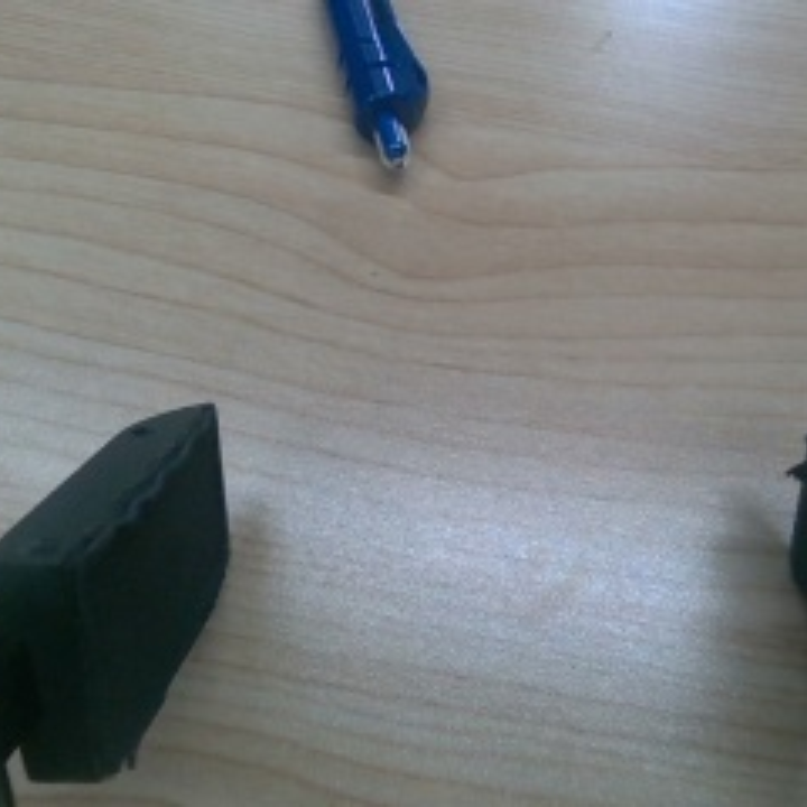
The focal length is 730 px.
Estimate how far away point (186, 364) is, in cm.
11.9
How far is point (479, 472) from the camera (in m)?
0.11
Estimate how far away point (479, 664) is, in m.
0.10
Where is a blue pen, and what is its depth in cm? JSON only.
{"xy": [385, 75], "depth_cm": 14.0}
